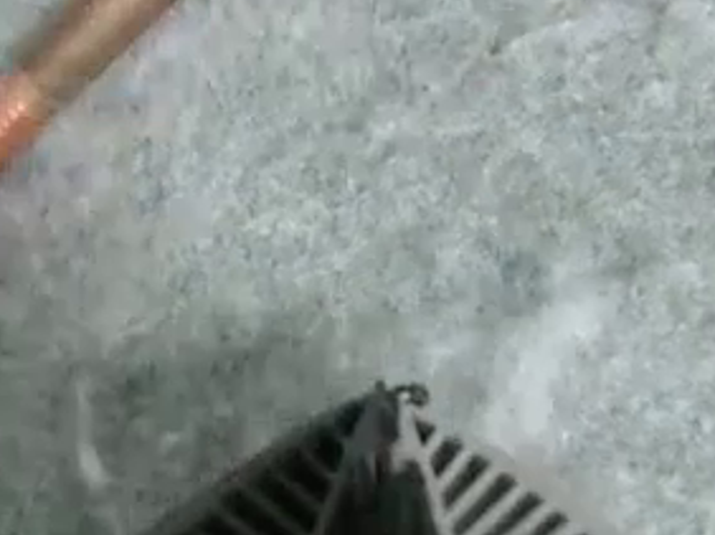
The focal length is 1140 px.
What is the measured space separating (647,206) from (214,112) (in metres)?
0.058

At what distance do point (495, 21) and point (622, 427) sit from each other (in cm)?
5.3

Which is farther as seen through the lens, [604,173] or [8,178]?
[8,178]

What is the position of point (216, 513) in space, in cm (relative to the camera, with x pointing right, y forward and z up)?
(-1.3, 10.6, -2.2)

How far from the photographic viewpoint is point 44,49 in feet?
0.520

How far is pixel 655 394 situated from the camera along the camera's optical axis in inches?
5.33

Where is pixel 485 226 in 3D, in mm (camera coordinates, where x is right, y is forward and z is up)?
(16, 143, 5)

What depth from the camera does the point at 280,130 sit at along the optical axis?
15.1cm

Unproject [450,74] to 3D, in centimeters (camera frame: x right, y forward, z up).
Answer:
(1.2, 14.6, 2.5)

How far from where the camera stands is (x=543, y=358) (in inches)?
5.49

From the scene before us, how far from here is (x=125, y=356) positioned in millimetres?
154

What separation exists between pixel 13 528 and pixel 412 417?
0.064m

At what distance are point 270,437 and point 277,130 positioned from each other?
0.040 metres

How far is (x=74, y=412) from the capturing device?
0.155 meters

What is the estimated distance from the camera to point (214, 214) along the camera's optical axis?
0.501 feet

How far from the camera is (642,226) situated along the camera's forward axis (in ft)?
0.451

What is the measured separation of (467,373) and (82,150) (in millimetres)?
61

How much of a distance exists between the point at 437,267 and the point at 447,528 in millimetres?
48

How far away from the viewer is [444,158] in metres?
0.145

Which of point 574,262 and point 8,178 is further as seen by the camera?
point 8,178

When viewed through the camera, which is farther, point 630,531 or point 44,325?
point 44,325
